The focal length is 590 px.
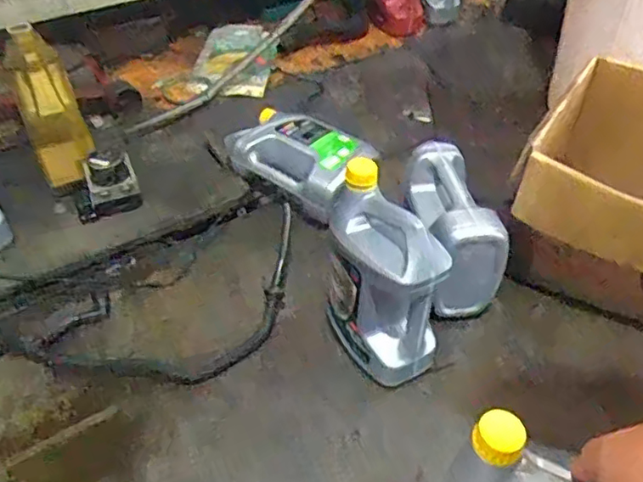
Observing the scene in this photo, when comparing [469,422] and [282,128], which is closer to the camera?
[469,422]

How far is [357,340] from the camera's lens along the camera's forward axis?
91.4 centimetres

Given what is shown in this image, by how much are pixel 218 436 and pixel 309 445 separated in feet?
0.434

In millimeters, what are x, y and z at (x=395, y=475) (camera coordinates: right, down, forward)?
(102, 326, 825)

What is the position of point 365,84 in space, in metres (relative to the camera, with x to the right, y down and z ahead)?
(0.115, -0.408, 1.547)

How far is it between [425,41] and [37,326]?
4.058ft

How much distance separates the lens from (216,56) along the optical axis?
5.456 ft

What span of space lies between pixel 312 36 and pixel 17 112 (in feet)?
2.664

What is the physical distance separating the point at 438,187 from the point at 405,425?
394 millimetres

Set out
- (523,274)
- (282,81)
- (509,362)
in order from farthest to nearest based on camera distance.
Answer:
1. (282,81)
2. (523,274)
3. (509,362)

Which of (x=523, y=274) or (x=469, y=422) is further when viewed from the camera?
(x=523, y=274)

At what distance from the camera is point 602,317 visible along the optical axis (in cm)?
98.8

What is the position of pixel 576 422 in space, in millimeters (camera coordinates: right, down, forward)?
(367, 261, 861)

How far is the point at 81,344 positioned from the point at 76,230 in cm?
23.9

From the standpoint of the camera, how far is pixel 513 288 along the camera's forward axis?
1.074 m

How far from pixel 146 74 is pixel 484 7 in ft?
3.289

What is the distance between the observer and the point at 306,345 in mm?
972

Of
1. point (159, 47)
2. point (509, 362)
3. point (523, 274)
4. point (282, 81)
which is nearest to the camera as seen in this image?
point (509, 362)

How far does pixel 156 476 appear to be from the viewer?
31.67 inches

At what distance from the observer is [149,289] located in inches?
42.71

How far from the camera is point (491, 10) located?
1793 mm

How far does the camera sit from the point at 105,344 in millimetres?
1016

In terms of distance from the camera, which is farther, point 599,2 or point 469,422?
point 599,2
